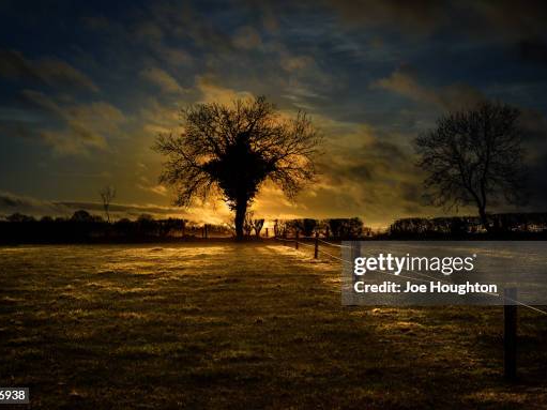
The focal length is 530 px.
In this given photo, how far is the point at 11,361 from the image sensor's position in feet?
29.5

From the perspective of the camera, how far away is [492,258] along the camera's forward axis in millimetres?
28582

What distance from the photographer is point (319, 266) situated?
24810 mm

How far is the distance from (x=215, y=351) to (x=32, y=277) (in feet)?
43.7

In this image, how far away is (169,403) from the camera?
711 cm

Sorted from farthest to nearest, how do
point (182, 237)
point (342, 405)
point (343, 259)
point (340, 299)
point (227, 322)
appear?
point (182, 237), point (343, 259), point (340, 299), point (227, 322), point (342, 405)

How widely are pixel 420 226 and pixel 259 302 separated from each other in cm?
4076

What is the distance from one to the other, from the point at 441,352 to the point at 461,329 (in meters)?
2.09

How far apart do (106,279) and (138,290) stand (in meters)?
3.42

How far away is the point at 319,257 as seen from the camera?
29975 millimetres

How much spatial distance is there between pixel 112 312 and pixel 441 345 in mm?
7858

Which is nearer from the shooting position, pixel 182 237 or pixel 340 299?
pixel 340 299

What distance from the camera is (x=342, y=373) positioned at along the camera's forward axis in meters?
8.38

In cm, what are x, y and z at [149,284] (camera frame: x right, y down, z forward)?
(-427, 272, 1842)

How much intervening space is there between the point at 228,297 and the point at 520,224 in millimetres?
41100

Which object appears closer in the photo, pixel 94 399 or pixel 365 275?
pixel 94 399

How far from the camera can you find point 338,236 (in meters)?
54.2

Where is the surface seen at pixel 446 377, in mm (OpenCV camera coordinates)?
(2697, 2681, 8252)

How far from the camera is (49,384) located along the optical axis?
7.84 m

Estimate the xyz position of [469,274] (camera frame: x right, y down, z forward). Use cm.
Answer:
(788, 280, 2132)

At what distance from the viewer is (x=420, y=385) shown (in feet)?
25.7

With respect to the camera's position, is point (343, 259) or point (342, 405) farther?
point (343, 259)

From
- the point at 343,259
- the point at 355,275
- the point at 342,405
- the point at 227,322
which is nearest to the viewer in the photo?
the point at 342,405
